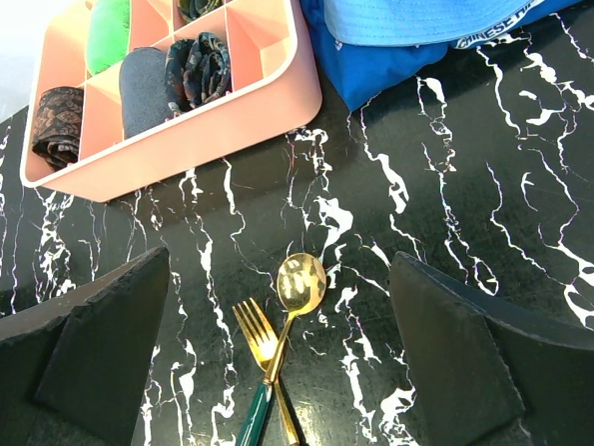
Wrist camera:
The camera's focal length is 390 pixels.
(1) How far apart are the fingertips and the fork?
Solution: ~7.1 inches
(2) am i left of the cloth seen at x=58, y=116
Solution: no
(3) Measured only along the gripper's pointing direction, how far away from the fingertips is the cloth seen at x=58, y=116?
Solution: ~9.5 inches
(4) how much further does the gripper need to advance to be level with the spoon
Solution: ~2.4 inches
